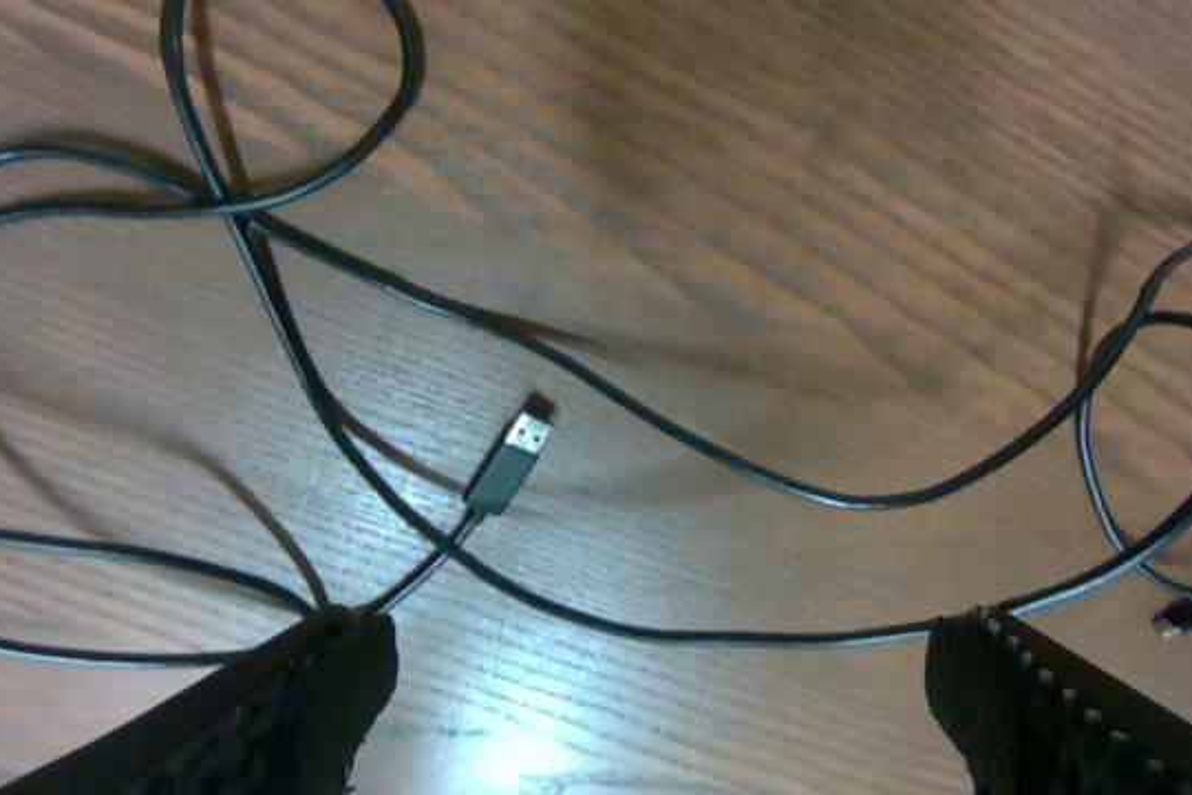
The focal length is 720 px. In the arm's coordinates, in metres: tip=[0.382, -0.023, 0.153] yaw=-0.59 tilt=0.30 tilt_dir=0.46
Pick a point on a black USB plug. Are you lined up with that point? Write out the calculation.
Black USB plug: pixel (511, 460)
Where the gripper would land: (593, 403)
Error right in the image ≈ -0.028 m
Error up in the image ≈ -0.018 m
Image right, in the arm's axes = (cos(yaw), sin(yaw)) = (cos(-0.59), sin(-0.59)) = (0.831, -0.556)
Image up, in the arm's axes = (-sin(yaw), cos(yaw)) = (0.556, 0.831)
Move = error right × image right + error up × image up = -0.028 × (0.831, -0.556) + (-0.018) × (0.556, 0.831) = (-0.033, 0.001) m
New position = tip + move = (0.382, -0.023) + (-0.033, 0.001) = (0.349, -0.022) m
Length of the move = √((-0.033)² + 0.001²) = 0.033 m
Lined up (within 0.02 m)? 0.033 ≥ 0.02, so no
